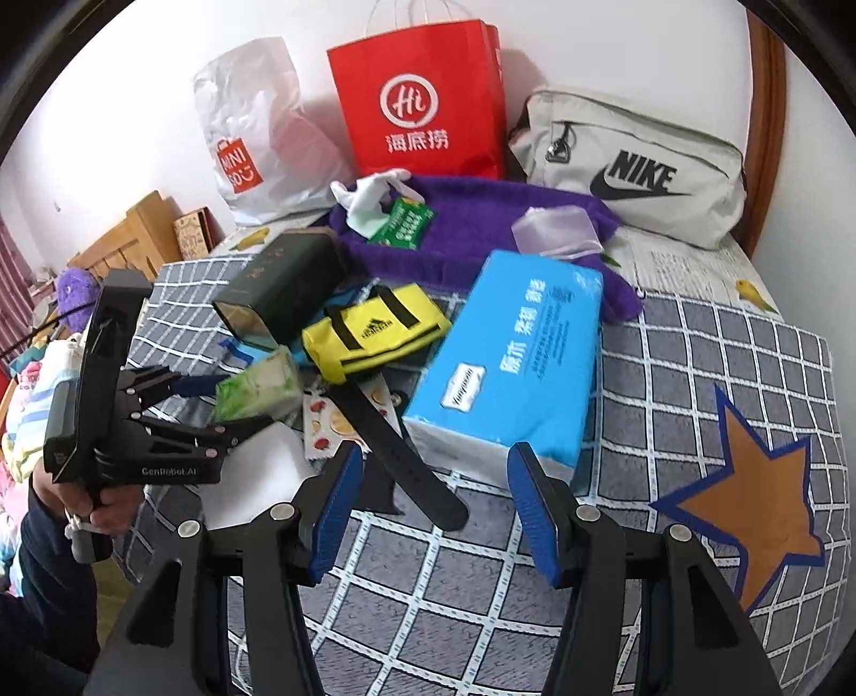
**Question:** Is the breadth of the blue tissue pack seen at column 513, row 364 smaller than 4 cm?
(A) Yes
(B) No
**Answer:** (B) No

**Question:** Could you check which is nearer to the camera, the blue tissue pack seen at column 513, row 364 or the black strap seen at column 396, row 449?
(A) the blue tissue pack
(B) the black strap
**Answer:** (A) the blue tissue pack

